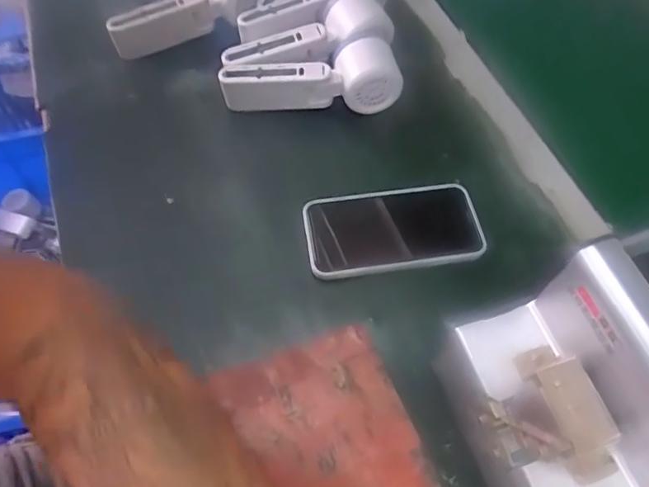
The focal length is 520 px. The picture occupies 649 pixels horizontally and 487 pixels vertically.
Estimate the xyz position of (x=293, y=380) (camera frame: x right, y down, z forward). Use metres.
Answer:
(-0.020, 0.088, 0.333)

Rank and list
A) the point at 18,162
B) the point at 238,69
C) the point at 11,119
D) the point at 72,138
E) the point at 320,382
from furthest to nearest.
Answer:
the point at 11,119 > the point at 18,162 > the point at 72,138 > the point at 238,69 > the point at 320,382

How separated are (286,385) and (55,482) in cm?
27.4

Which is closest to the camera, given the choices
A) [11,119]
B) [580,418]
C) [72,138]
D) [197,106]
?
[580,418]

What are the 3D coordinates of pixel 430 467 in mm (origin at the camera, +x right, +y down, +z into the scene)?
(65, 138, 316)

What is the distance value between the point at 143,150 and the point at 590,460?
0.521m

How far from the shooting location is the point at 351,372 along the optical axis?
0.342m

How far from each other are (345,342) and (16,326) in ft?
0.627

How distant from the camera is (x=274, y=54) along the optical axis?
46.1 centimetres

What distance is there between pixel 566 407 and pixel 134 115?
48.9cm

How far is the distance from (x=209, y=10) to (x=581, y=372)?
44.0cm

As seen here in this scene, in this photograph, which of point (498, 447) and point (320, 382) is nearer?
point (498, 447)

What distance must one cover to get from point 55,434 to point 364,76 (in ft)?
1.145

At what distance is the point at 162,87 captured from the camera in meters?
0.521

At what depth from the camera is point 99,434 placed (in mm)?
233

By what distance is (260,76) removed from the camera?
455 millimetres

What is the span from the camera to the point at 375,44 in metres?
0.459

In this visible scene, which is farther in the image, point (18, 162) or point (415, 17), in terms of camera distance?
point (18, 162)

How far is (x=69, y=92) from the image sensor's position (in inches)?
22.21

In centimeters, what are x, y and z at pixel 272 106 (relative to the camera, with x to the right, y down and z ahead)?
(-4.8, -12.6, 48.1)

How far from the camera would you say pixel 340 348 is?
0.348 m

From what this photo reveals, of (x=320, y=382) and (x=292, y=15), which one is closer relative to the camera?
(x=320, y=382)

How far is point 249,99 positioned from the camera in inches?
18.42
